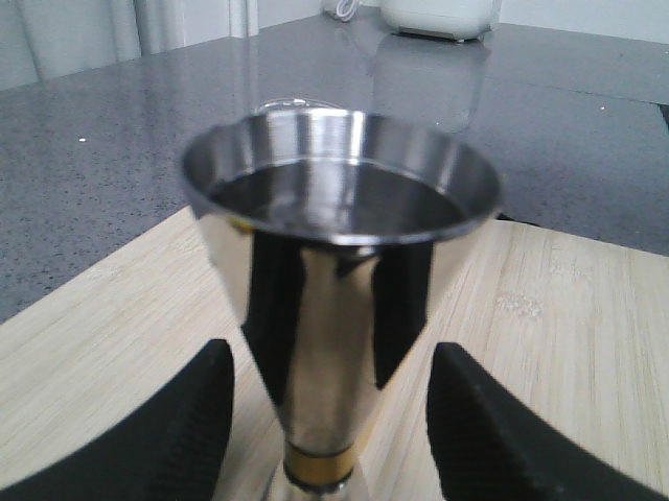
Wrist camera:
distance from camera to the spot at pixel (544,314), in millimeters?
Roughly 237 millimeters from the viewpoint.
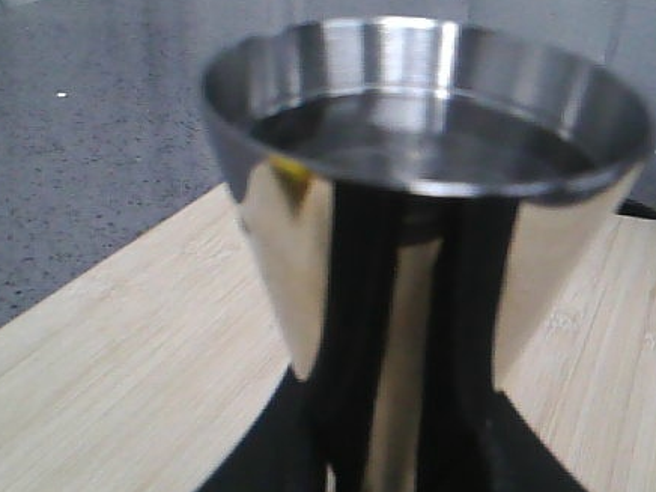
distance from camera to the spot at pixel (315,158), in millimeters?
Roughly 98 millimeters from the viewpoint.
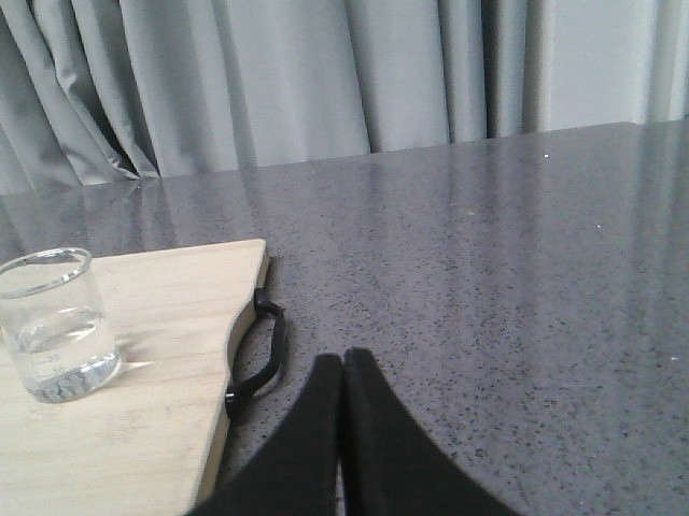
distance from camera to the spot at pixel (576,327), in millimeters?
Roughly 289 millimeters from the viewpoint.
